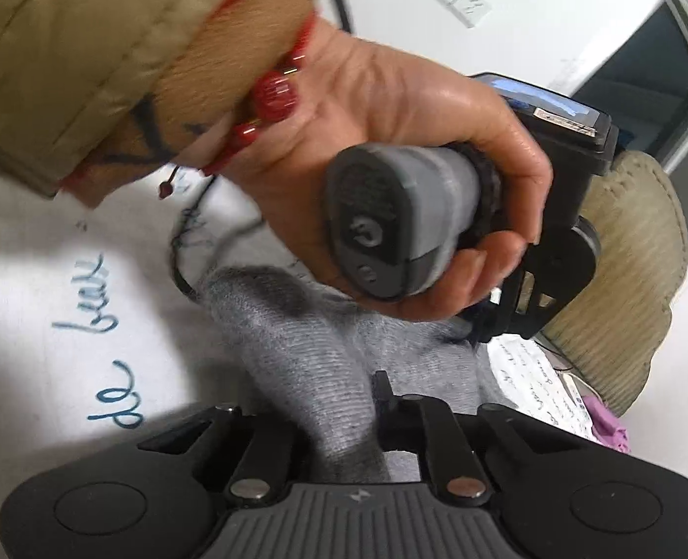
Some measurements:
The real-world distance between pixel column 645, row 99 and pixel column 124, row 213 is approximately 1555 millimeters.
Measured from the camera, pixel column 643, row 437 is 1401 millimeters away.
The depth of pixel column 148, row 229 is 144 millimeters.
